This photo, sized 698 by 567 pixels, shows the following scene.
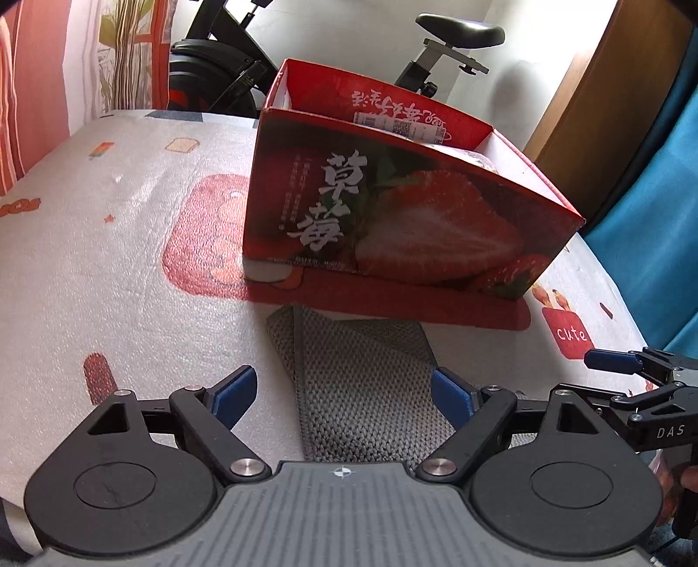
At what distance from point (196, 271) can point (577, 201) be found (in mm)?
884

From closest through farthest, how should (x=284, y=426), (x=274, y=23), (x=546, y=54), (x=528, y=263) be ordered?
1. (x=284, y=426)
2. (x=528, y=263)
3. (x=546, y=54)
4. (x=274, y=23)

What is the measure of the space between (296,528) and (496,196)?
0.810ft

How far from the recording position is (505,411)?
7.7 cm

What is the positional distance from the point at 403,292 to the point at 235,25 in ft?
2.601

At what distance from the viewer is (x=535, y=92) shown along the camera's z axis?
1.936 feet

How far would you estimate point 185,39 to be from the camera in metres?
0.571

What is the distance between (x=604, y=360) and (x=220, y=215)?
0.374 meters

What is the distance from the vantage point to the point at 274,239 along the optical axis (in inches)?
9.51

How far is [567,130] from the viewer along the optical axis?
1.749 ft

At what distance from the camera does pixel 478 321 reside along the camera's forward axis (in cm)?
29.3

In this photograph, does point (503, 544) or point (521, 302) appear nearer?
point (503, 544)

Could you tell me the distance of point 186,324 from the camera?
20.1 cm

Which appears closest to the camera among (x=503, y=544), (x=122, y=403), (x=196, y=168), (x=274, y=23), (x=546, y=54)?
(x=503, y=544)

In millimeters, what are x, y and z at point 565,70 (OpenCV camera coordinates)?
(505, -506, 479)

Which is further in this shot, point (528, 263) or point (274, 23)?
point (274, 23)

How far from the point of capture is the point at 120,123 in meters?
0.356

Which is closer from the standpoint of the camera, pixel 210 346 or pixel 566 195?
pixel 210 346

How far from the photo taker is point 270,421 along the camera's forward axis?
0.583 feet

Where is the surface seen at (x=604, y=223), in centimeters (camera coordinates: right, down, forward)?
(55.1, -14.7, 51.5)

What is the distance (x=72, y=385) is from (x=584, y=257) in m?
0.755

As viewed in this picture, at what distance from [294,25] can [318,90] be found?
0.774 m

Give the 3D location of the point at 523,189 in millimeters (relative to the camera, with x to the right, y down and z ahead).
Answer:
(141, -80, 219)
